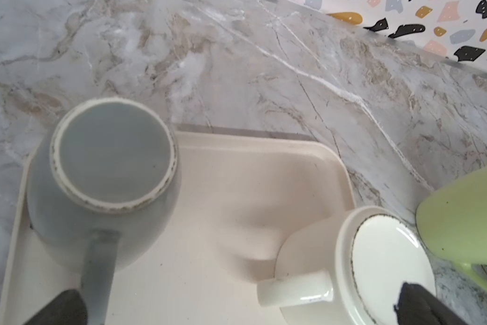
How far apart sideways are the gripper tips and the grey mug at pixel (111,183), and in what direction in cm?
left 5.5cm
Is the white mug at pixel (359,270) sitting left or right of the fingertips?
right
How far forward until the jaws are level with the grey mug at pixel (111,183) in cm?
4.5cm
Teleop check: in the wrist view, should I jog up or down to line up with the grey mug at pixel (111,183), and how far in cm?
up 0.8cm
